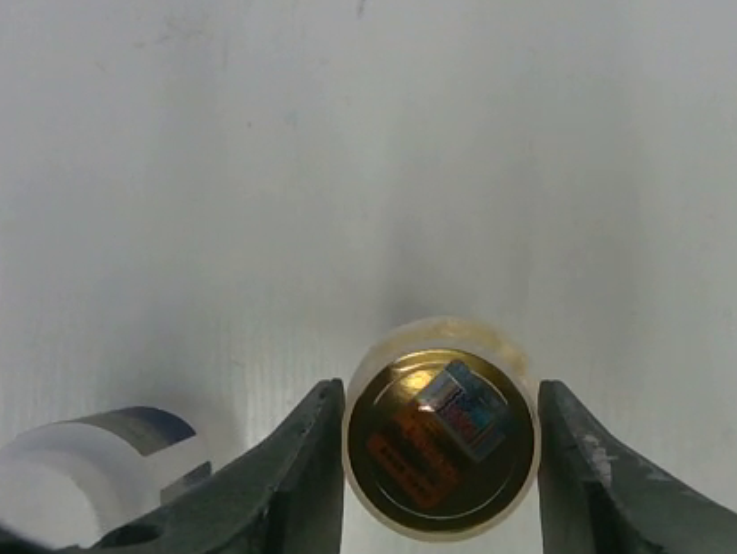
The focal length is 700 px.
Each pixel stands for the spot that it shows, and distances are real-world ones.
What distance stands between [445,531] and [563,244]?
0.16 meters

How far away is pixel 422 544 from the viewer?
250mm

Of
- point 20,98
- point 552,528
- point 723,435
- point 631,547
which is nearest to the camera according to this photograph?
point 631,547

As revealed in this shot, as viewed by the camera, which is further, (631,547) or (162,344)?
(162,344)

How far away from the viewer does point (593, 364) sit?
0.26 metres

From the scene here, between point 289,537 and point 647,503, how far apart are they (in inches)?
1.57

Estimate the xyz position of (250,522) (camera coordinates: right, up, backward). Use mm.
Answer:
(-12, -25, -71)

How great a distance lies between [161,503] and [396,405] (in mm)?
107

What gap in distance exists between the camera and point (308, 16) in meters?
0.28

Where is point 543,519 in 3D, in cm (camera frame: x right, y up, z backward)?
(1.9, -2.7, -7.5)

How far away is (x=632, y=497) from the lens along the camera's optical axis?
0.08 m

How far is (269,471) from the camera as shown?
9.4 centimetres

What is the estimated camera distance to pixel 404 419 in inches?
4.57

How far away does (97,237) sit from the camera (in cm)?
26.8

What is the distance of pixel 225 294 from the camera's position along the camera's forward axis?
26.4 centimetres

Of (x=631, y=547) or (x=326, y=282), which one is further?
(x=326, y=282)

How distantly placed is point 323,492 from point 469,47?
0.22m

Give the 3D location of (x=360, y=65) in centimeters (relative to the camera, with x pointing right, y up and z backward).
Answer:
(-0.2, 8.1, -27.3)

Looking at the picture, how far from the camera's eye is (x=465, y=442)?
126 millimetres

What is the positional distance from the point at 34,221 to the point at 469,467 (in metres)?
0.21

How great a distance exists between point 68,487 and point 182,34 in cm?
17.6

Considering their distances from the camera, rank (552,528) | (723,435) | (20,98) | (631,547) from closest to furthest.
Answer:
1. (631,547)
2. (552,528)
3. (723,435)
4. (20,98)
